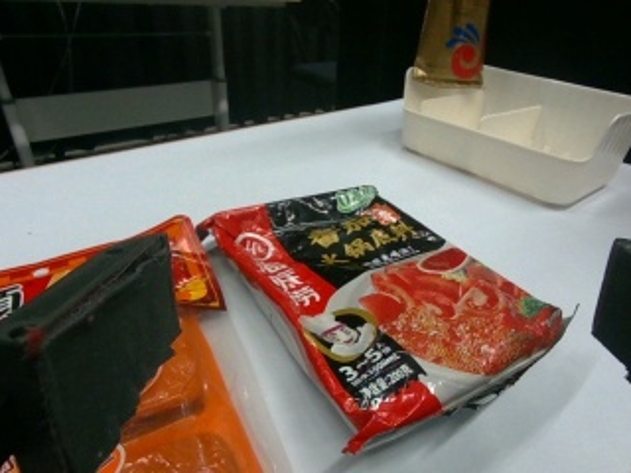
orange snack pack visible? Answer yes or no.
yes
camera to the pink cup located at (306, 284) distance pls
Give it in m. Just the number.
no pink cup visible
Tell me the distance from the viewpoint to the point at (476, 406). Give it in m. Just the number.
0.173
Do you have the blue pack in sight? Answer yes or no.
no
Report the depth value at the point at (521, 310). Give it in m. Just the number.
0.223
